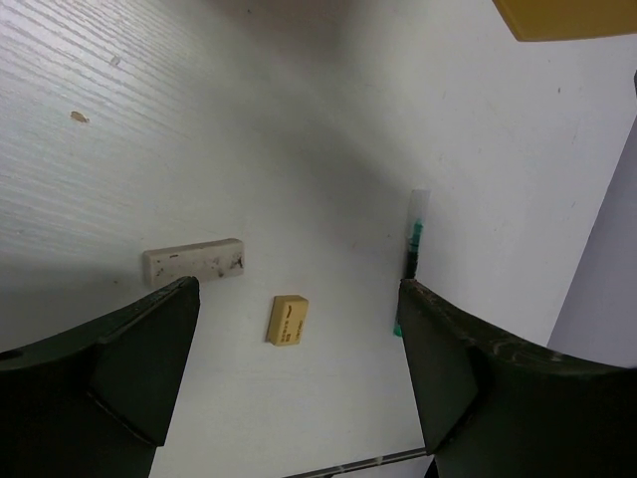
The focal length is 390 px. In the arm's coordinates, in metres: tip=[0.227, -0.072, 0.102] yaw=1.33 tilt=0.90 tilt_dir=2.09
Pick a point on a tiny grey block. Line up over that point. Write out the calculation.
Tiny grey block: at (220, 259)
Spot straight below the gripper: (189, 235)
Offset right in the image ≈ 0.012 m
Offset up in the image ≈ -0.014 m
Image right, in the arm's axes = (cos(yaw), sin(yaw)) = (cos(1.33), sin(1.33)) = (0.238, 0.971)
Image up, in the arm's axes = (-sin(yaw), cos(yaw)) = (-0.971, 0.238)
Move = offset right × image right + offset up × image up = 0.012 × (0.238, 0.971) + (-0.014) × (-0.971, 0.238) = (0.016, 0.008) m
Target = tip + move = (0.227, -0.072) + (0.016, 0.008) = (0.243, -0.064) m
Length of the move = √(0.016² + 0.008²) = 0.018 m
Lined up before the move (within 0.02 m)? 0.018 < 0.02, so yes
